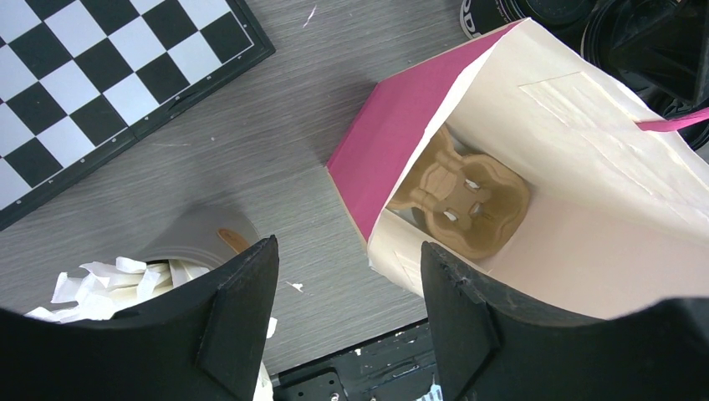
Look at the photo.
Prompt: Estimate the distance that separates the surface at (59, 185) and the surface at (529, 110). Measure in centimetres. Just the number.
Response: 41.0

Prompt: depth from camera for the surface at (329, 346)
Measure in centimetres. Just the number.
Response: 44.6

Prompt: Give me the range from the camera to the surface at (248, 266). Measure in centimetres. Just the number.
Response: 11.0

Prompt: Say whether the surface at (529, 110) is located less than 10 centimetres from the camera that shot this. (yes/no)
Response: No.

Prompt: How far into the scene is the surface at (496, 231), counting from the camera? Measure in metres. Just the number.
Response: 0.404

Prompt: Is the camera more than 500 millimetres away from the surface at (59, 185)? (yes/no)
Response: No.

